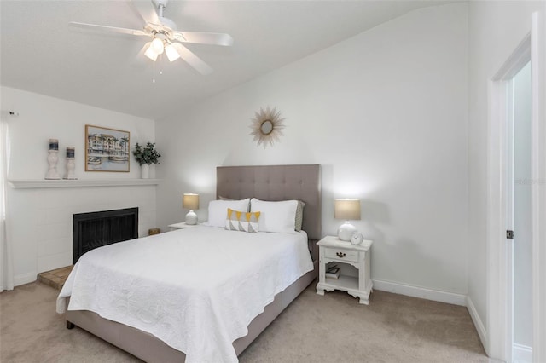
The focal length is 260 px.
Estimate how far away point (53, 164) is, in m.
3.41
